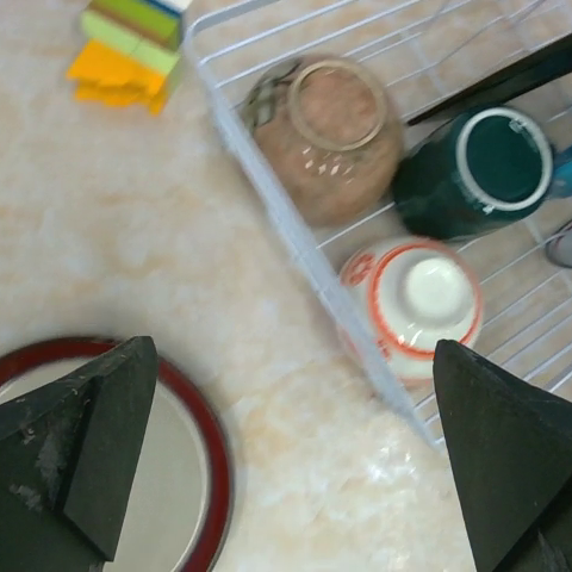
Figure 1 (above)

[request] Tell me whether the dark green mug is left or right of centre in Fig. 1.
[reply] Right
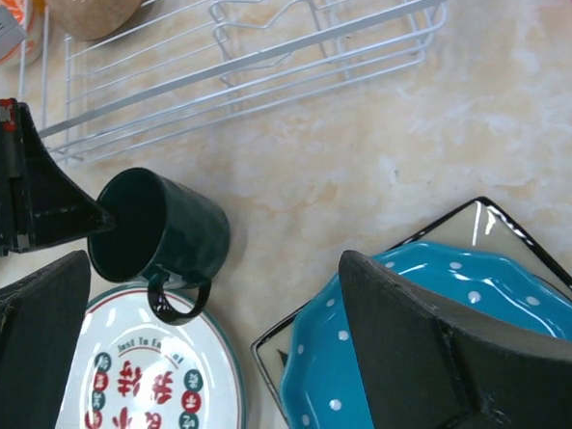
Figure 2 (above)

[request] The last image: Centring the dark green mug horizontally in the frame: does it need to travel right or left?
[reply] Right
